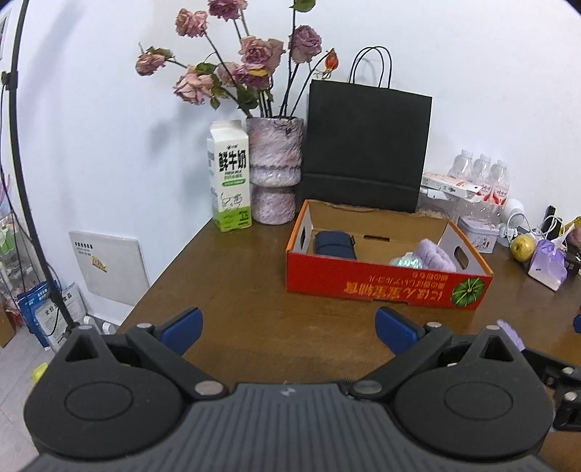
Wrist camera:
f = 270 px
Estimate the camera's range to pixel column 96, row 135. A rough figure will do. 26 in.
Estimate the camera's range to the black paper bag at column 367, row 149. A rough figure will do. 20 in.
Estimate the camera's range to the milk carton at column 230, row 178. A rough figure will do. 21 in.
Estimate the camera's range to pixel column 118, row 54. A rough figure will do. 21 in.
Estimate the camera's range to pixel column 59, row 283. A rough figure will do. 41 in.
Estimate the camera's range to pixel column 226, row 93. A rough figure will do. 18 in.
